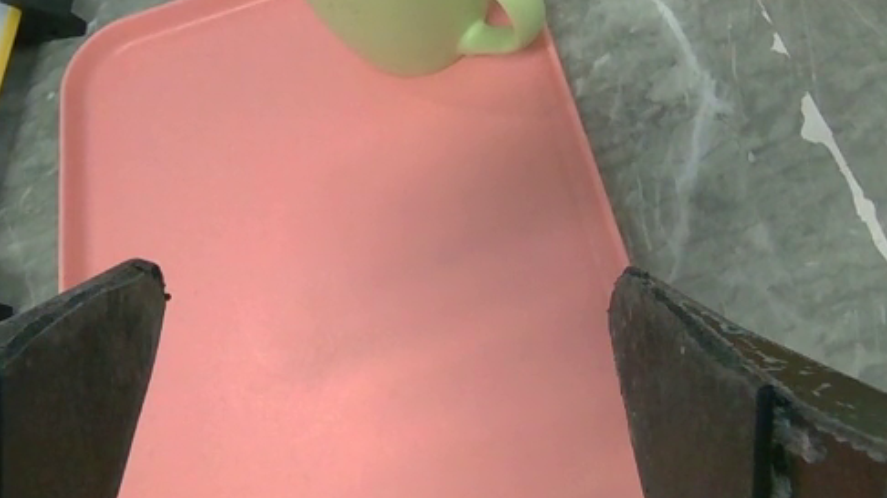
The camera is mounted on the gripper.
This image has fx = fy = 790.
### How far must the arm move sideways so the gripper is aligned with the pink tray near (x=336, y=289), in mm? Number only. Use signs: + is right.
-25

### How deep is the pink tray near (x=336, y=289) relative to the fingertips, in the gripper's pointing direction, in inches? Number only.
3.2

